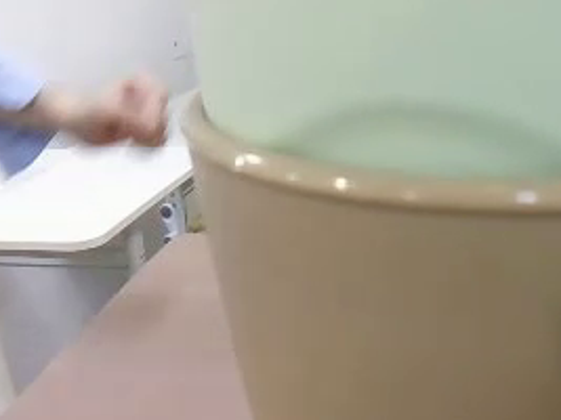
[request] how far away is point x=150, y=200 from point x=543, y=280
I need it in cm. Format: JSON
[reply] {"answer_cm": 127.5}
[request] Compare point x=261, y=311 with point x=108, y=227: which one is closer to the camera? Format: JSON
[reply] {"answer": "point x=261, y=311"}
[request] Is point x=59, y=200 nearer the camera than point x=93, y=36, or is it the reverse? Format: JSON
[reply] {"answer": "point x=59, y=200"}
